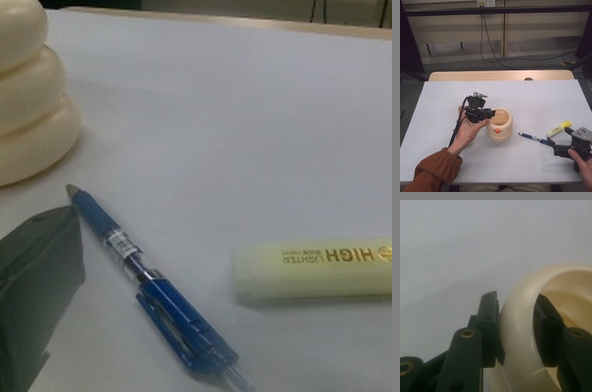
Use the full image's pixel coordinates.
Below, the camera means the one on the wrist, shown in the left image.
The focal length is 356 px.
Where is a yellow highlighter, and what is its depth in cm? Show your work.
Position in the image: (319, 268)
Edge pixels: (318, 241), (321, 296)
Apparent size = sqrt((321 - 318)^2 + (296 - 241)^2) = 55 px
Actual size: about 2.2 cm
Distance = focal length * actual size / apparent size = 356 * 2.2 / 55 = 14.2 cm
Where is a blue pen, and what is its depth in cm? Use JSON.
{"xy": [150, 278], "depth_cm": 14.7}
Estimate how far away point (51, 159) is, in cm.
22.1
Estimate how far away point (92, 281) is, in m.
0.16
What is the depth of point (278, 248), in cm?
14.7
